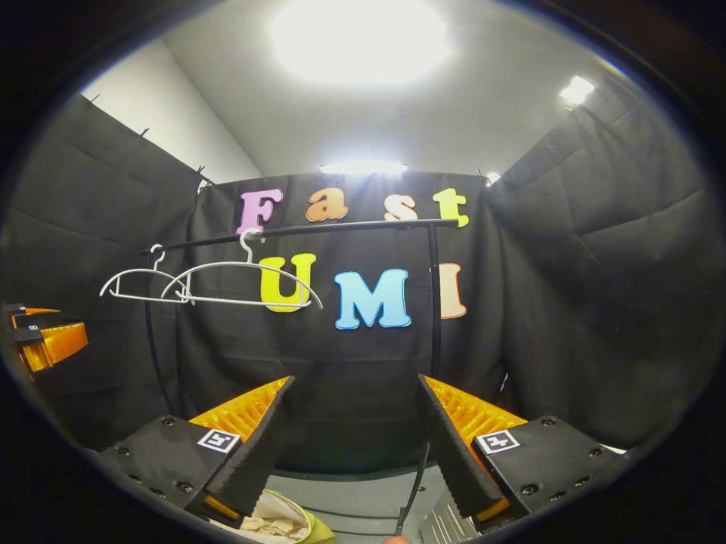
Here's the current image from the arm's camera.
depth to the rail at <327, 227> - 19.3 inches
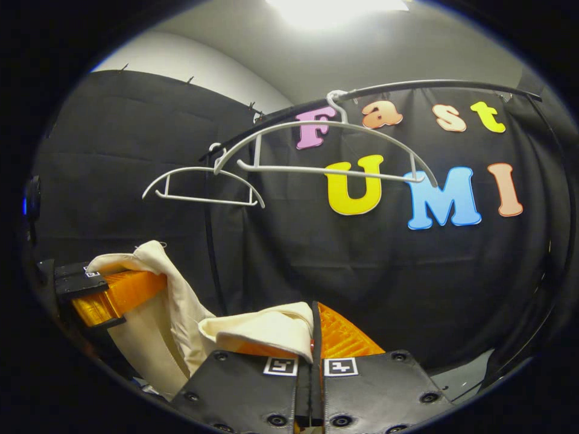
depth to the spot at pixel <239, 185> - 42.1 inches
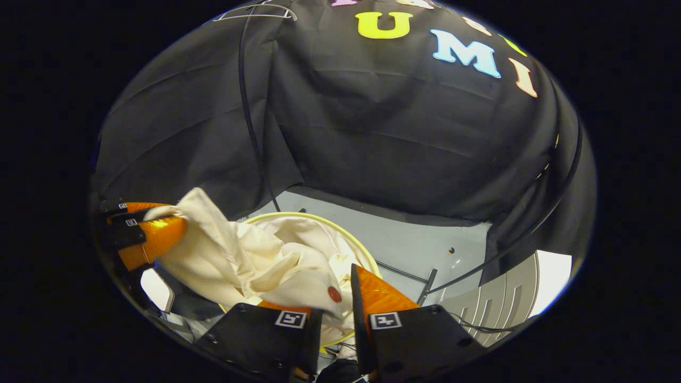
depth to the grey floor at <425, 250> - 32.3 inches
